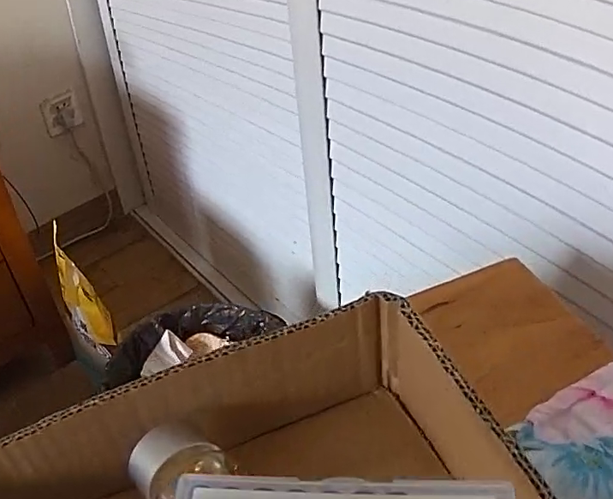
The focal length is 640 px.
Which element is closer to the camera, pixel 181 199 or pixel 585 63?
pixel 585 63

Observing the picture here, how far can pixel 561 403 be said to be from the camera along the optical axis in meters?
0.31

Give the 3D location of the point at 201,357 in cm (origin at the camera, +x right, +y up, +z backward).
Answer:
(-4.5, -4.5, -26.6)

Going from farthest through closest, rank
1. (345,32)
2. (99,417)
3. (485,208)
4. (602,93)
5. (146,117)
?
1. (146,117)
2. (345,32)
3. (485,208)
4. (602,93)
5. (99,417)

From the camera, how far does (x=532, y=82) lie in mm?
439

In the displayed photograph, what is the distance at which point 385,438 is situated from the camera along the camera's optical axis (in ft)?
0.96

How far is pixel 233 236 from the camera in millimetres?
1154

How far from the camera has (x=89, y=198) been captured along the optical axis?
1.45m

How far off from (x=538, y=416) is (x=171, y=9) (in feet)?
2.85

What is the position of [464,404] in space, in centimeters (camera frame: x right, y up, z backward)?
(6.1, -5.9, -23.5)

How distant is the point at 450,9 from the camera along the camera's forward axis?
472 mm

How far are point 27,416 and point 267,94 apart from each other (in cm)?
69.2

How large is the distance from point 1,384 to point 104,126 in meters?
0.60

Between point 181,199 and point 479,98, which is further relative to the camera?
point 181,199

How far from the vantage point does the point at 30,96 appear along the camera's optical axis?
125.3 centimetres

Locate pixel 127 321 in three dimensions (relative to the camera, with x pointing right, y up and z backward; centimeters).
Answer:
(-35.7, -13.4, -123.6)

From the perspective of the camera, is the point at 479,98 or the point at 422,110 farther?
the point at 422,110

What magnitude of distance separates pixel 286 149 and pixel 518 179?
0.41 metres

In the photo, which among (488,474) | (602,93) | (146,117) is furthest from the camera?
(146,117)

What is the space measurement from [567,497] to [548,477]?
0.045ft

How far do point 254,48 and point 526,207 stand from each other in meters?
0.45

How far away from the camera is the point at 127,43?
3.896 feet

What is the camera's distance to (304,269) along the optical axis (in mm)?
957
